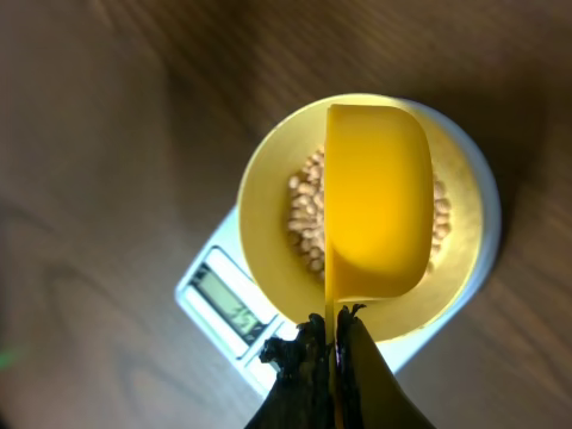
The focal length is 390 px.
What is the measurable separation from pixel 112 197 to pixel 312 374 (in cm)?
31.7

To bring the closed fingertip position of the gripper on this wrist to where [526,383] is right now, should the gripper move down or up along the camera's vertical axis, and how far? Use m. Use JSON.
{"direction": "down", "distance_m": 0.070}

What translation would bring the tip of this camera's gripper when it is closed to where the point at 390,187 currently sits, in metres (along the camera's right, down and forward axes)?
(0.019, -0.041, 0.005)

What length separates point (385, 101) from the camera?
179 millimetres

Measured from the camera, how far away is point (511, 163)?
22.6cm

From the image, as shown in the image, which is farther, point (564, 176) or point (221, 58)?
point (221, 58)

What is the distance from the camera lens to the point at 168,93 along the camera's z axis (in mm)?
322

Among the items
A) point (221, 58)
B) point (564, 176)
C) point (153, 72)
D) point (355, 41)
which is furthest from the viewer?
point (153, 72)

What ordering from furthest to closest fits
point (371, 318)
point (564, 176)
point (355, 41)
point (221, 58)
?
point (221, 58)
point (355, 41)
point (564, 176)
point (371, 318)

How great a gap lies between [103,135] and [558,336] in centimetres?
37.5

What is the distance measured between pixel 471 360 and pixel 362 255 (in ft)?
0.62

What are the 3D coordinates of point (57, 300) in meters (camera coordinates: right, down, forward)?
(-0.207, 0.079, 0.371)

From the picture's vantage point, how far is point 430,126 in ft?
0.55

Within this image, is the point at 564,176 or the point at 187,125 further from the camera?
the point at 187,125

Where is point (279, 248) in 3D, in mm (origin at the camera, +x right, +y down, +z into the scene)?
(-3, 19, 220)

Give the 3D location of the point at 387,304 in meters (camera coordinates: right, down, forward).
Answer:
(0.053, 0.047, 0.198)

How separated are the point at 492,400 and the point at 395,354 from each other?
71 mm

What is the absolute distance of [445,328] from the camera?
9.53 inches

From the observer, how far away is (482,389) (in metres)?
0.23

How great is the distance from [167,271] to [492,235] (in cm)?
24.4

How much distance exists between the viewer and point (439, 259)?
18.8 centimetres

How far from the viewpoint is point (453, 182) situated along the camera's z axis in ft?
0.56

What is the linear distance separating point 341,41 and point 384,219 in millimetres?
209

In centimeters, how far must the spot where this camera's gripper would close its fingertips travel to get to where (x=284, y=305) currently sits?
10.6

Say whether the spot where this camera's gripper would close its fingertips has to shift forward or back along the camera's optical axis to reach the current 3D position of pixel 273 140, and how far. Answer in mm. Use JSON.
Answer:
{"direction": "forward", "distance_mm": 103}

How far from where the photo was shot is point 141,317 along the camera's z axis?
1.098 ft

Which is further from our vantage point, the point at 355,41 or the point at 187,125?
the point at 187,125
